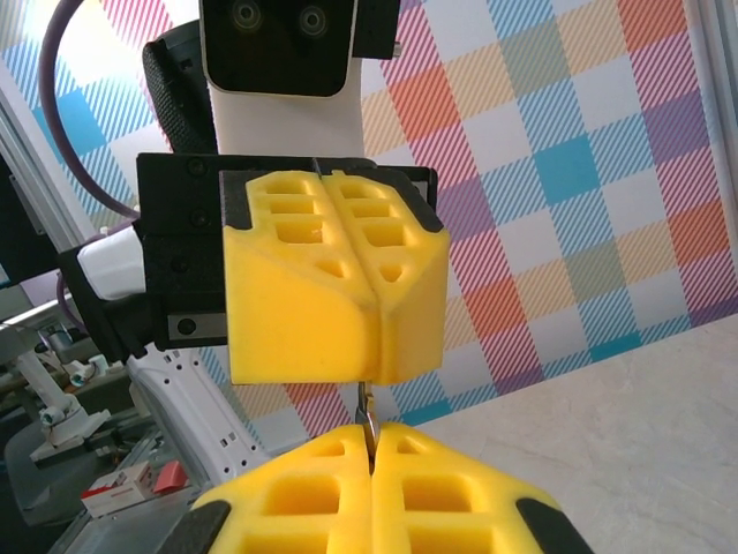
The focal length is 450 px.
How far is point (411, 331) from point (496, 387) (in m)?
0.78

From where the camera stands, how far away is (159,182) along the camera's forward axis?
0.428ft

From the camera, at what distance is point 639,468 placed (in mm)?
503

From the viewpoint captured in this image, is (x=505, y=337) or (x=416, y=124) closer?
(x=416, y=124)

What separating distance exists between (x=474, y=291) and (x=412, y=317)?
2.303ft

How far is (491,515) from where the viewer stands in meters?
0.06

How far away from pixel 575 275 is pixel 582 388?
19.2 centimetres

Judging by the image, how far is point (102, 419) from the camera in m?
1.24

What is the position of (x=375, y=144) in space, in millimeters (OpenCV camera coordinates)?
(18, -207, 701)

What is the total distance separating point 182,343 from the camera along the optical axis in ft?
0.51

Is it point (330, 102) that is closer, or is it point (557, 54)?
point (330, 102)

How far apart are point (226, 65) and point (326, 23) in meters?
0.03

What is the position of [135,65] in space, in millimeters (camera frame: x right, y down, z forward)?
(-339, -317, 667)

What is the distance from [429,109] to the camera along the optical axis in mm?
688

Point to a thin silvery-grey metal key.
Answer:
(369,413)

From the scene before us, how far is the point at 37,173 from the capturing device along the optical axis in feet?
2.27

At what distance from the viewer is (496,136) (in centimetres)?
70.0
